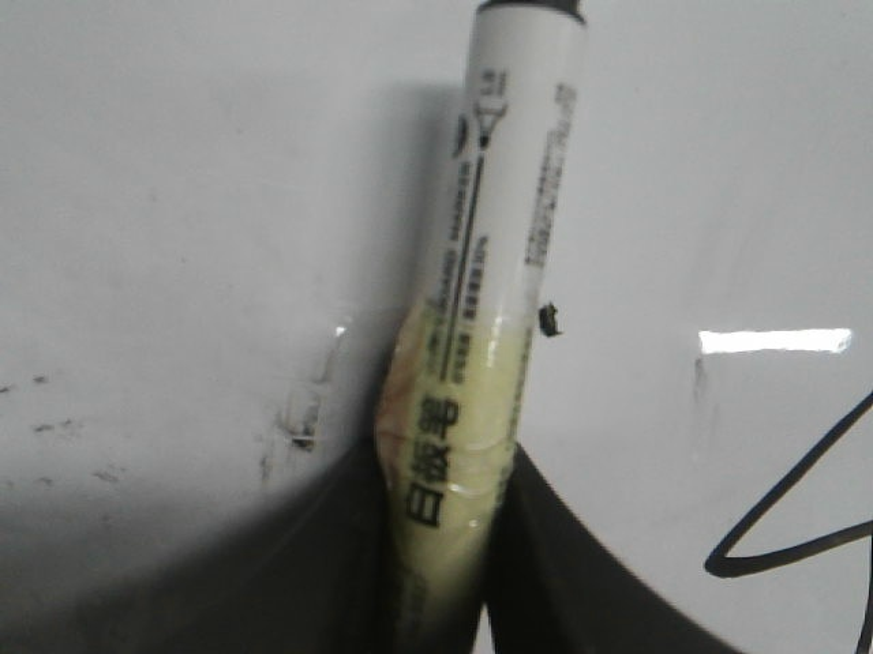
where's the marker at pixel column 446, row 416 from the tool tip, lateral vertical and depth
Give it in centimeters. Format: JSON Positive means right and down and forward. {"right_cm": 0, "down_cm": -2, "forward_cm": -1}
